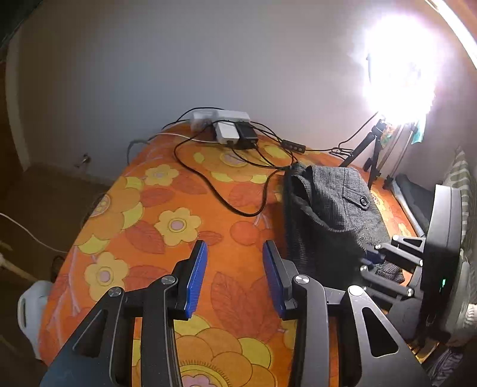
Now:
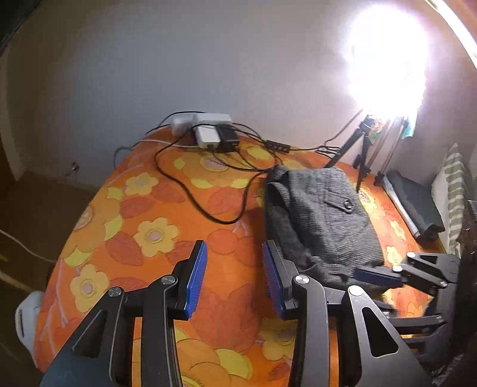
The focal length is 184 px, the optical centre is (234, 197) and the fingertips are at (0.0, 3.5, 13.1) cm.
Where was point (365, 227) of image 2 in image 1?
[378, 224]
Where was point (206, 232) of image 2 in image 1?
[229, 224]
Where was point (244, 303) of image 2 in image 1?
[265, 293]
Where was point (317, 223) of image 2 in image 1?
[338, 214]
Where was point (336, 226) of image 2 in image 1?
[354, 220]
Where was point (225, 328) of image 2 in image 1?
[247, 317]
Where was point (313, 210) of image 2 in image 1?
[335, 202]
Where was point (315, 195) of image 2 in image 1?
[335, 190]
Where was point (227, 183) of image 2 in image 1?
[247, 178]
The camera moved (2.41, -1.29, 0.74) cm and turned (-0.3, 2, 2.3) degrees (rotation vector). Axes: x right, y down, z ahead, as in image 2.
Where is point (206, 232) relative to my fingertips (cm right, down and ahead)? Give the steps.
In image 1: (229, 224)
Lens distortion: small
Corrected for the turn = (229, 224) rotated by (0.3, -2, -2.3) degrees = (224, 223)
Parallax in x = 224 - 206 = 18 px
Pixels from centre = 224 - 234 = -10 px
Depth = (focal length × move right - pixels from centre × move ahead) / parallax = (184 × 2.41 - (-10) × 0.74) / 18 = (443.44 - (-7.4)) / 18 = 450.84 / 18 = 25.0 cm
Right of the camera ≈ -3.9 cm
Down from the camera ≈ 4.9 cm
From the fingertips = (right, down, depth) - fingertips = (-3.9, 4.9, 25.0) - (0.0, 3.5, 13.1) = (-3.9, 1.4, 11.9) cm
Between the fingers? no
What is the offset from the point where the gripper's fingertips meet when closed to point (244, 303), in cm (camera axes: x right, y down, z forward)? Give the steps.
In image 1: (265, 293)
Lens distortion: too large to triangulate
Estimated depth ≈ 18.6 cm
Right of the camera ≈ 1.1 cm
Down from the camera ≈ 12.3 cm
From the fingertips = (right, down, depth) - fingertips = (1.1, 12.3, 18.6) - (0.0, 3.5, 13.1) = (1.1, 8.8, 5.5) cm
Between the fingers? no
